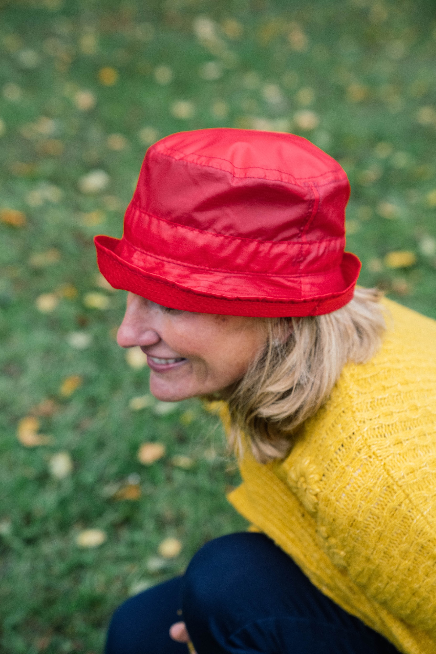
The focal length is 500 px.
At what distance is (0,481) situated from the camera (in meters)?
2.18

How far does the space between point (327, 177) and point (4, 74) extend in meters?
4.85

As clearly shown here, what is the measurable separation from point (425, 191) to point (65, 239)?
8.35 feet

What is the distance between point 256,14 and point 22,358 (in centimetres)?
567

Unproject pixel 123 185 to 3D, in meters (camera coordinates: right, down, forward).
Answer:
(-0.72, -1.07, 3.81)

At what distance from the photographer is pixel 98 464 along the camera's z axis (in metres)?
2.26

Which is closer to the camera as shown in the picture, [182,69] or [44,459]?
[44,459]

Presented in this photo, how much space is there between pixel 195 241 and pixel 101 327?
6.36 feet

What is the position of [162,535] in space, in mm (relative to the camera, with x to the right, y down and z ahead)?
(-230, 866, 2090)

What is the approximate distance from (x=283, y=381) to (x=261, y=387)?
5cm

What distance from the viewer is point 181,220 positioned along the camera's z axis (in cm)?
102

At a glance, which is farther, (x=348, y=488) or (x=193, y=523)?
(x=193, y=523)

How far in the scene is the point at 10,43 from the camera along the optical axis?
531cm

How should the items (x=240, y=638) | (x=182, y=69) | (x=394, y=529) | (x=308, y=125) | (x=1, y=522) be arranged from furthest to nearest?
(x=182, y=69)
(x=308, y=125)
(x=1, y=522)
(x=240, y=638)
(x=394, y=529)

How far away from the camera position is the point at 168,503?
2.18m

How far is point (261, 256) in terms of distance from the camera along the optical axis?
40.0 inches

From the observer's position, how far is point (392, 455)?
1.04m

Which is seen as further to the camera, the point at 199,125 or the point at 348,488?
the point at 199,125

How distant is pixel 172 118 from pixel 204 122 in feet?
1.01

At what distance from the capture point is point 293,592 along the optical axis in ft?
4.36

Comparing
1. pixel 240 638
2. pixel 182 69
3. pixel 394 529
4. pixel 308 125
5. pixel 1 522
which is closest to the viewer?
pixel 394 529

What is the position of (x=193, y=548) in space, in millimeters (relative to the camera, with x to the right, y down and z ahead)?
(-100, 913, 2072)

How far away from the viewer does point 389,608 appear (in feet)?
3.68
